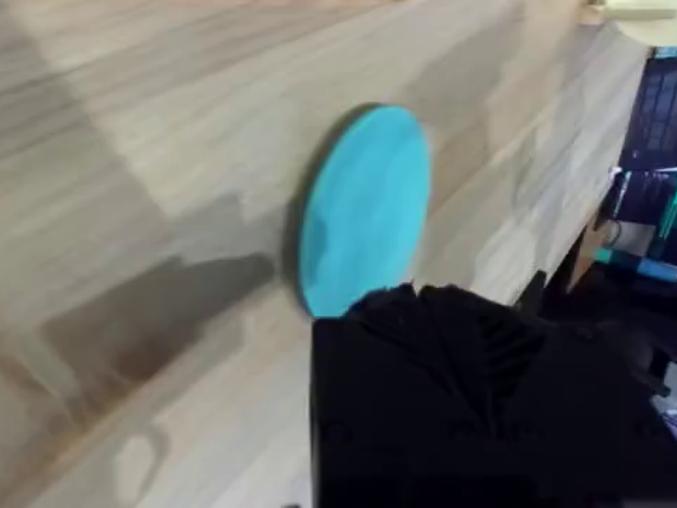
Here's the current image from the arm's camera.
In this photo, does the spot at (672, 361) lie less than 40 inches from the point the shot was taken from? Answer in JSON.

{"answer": true}

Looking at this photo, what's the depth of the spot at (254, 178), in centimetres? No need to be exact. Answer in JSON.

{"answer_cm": 19}

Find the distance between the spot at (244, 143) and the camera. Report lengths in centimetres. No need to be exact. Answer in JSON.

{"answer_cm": 18}

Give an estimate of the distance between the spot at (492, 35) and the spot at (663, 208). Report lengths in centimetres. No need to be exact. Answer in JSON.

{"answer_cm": 218}

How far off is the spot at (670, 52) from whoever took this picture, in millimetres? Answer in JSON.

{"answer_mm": 1596}

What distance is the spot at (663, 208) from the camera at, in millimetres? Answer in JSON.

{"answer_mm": 2159}

